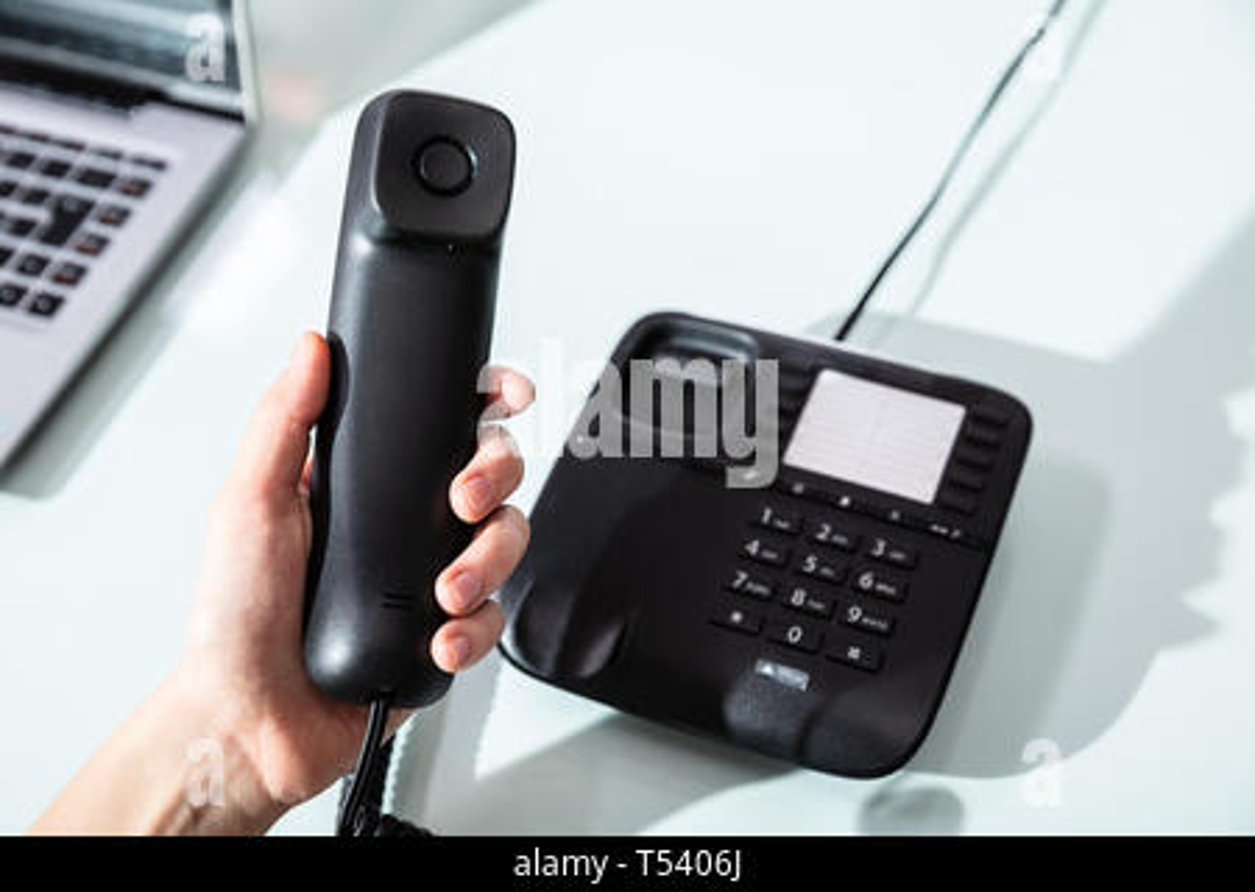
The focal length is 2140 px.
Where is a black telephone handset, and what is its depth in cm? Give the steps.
Location: (400, 388)
Opposite edges: (361, 701), (439, 98)
Size in pixels = √((439 - 361)² + (701 - 98)²) = 608 px
Physical size ≈ 19.9 cm
Distance from the camera = focal length · physical size / size in pixels = 2140 · 19.9 / 608 = 70.0 cm
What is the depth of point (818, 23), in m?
1.007
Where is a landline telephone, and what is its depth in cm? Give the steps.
Location: (776, 558)
Opposite edges: (503, 648), (1022, 464)
Size in pixels = √((1022 - 503)² + (648 - 464)²) = 551 px
Physical size ≈ 19.6 cm
Distance from the camera = focal length · physical size / size in pixels = 2140 · 19.6 / 551 = 76.1 cm
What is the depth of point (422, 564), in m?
0.702
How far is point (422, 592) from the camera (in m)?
0.699
